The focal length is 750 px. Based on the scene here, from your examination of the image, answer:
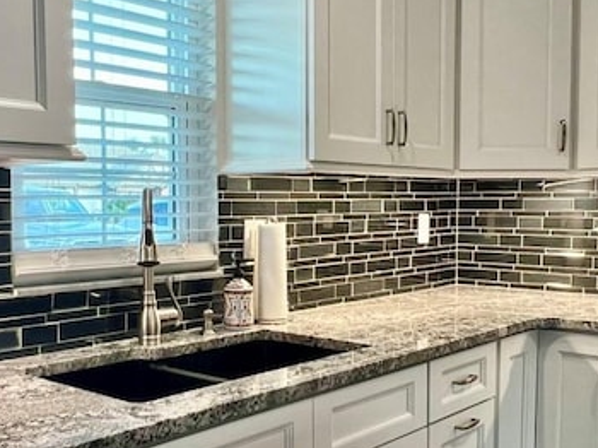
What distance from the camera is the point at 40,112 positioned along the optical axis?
1.46m

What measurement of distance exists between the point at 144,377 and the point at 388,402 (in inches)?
24.4

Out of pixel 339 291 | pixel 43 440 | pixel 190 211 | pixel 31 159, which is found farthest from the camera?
pixel 339 291

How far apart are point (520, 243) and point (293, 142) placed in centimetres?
138

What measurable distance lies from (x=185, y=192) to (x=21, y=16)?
898mm

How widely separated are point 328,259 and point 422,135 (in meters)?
0.53

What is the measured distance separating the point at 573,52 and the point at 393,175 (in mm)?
823

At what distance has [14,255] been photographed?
182 centimetres

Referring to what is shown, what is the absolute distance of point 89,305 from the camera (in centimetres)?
192

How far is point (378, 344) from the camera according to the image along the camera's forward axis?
1.94m

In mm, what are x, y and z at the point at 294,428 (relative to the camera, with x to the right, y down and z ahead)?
(-9, 431, 1558)

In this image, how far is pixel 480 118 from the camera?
8.97ft

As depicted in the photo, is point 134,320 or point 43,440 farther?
point 134,320

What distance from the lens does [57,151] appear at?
1.51 meters

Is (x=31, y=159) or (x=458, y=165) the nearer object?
(x=31, y=159)

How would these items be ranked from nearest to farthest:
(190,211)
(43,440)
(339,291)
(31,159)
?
(43,440), (31,159), (190,211), (339,291)

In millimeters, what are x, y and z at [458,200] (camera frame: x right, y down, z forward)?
(696, -99, 3281)

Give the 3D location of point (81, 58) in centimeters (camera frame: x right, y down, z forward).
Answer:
(-58, -44, 198)

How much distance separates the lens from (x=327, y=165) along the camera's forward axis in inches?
86.5

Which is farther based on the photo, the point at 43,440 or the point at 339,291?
the point at 339,291

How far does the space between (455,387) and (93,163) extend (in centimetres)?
117

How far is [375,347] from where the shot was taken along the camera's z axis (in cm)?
189

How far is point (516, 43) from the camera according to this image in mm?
2722
